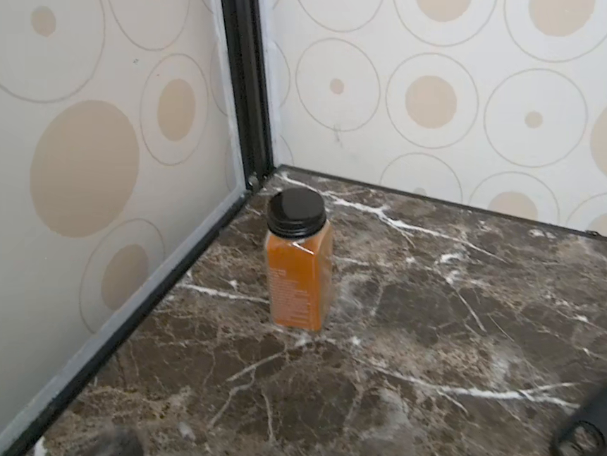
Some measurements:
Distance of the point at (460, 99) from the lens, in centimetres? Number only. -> 48.4
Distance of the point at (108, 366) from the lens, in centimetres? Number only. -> 38.9
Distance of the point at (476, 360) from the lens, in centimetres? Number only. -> 36.3
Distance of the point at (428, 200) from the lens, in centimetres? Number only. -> 52.3
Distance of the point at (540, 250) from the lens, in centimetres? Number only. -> 44.8
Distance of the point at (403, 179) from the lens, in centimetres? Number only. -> 56.4
